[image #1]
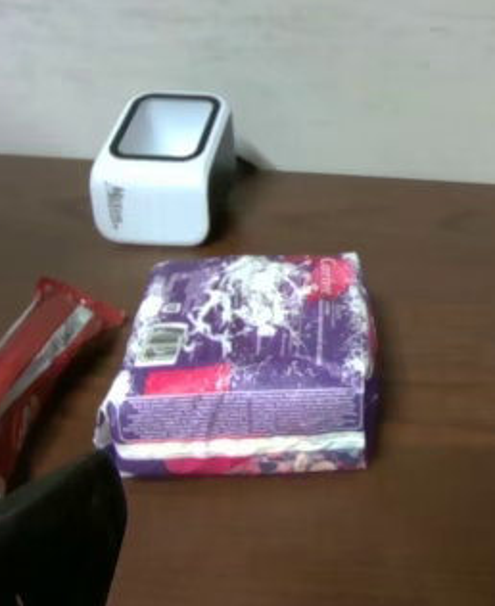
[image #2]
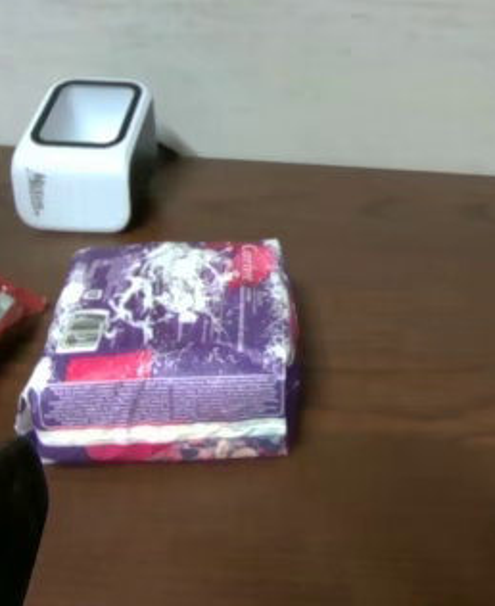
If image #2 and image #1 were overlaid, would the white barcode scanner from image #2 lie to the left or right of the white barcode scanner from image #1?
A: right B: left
B
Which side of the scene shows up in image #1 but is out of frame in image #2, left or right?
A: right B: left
B
